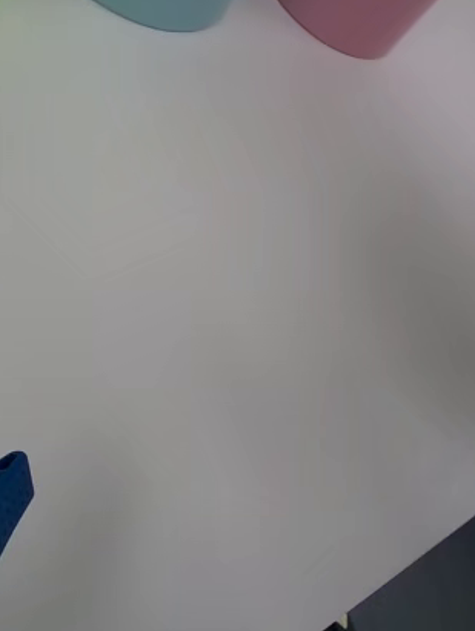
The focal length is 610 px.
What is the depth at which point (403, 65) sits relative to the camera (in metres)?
0.557

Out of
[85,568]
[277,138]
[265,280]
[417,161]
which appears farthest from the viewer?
[417,161]

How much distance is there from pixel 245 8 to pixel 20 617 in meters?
0.446

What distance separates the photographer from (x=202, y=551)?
28.4cm

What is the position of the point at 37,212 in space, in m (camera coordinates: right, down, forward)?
(-0.103, -0.053, 0.314)

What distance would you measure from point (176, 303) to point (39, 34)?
0.635ft

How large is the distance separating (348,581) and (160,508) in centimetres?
10.9

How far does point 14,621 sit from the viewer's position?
240 mm

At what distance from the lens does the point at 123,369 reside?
0.300m

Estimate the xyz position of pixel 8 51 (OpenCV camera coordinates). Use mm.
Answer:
(-134, -155, 353)

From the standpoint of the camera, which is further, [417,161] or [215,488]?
[417,161]

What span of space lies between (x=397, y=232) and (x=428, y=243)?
0.030m

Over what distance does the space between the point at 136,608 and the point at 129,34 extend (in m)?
0.348

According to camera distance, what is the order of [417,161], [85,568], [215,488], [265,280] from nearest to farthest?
1. [85,568]
2. [215,488]
3. [265,280]
4. [417,161]

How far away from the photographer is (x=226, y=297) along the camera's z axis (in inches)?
13.62

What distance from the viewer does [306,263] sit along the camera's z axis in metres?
0.386

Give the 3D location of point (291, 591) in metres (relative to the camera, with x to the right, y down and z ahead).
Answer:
(0.026, 0.134, 0.297)

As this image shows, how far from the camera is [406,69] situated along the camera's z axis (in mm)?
557

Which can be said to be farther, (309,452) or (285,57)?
(285,57)

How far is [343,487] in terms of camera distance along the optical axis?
0.332m

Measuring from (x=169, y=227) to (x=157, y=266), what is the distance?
0.028 metres

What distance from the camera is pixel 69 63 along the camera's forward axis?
1.213 ft

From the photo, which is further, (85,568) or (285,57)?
(285,57)
